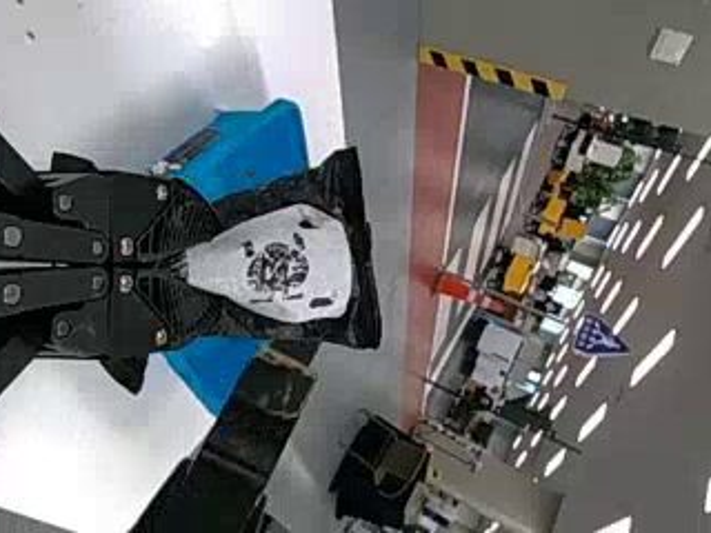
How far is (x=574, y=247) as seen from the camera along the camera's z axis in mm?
9306

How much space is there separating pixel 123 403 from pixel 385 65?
2.234 m

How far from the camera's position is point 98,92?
1.227 ft

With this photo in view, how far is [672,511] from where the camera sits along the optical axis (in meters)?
3.621

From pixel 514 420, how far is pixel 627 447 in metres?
2.588

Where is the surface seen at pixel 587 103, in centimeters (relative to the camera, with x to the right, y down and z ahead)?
(111.5, -78.5, 225.5)

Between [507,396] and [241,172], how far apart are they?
836.5cm

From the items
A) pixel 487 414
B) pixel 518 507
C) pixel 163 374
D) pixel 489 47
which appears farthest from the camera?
pixel 487 414

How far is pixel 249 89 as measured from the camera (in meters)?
0.511

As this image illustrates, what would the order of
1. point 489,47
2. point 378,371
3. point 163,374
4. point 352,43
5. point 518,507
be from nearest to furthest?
1. point 163,374
2. point 352,43
3. point 489,47
4. point 378,371
5. point 518,507

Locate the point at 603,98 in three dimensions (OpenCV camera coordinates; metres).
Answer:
(1.167, -0.791, 2.207)

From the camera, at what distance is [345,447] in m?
4.509

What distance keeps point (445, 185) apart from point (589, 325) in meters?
2.116

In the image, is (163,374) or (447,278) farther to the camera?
(447,278)

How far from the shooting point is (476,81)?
3.658 m

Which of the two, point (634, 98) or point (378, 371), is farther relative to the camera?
point (378, 371)

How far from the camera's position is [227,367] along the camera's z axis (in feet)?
1.885

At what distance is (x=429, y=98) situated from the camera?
3.030 metres

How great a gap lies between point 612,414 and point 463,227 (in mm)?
3020

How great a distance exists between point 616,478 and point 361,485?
2743 millimetres

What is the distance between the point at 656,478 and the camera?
4.089m

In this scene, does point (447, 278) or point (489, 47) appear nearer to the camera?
point (489, 47)

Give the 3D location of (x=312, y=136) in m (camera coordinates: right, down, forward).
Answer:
(-0.057, -0.173, 0.642)
